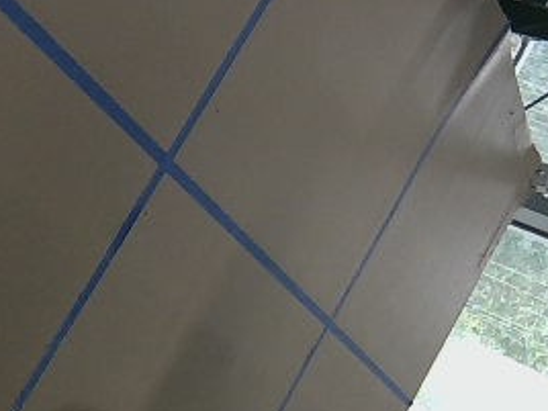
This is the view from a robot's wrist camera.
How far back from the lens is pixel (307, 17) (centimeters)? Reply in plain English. 75.8 cm or so.
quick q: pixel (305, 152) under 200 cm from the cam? Yes
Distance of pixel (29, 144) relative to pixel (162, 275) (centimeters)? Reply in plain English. 19.9 cm
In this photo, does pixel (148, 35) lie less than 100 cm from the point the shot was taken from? Yes
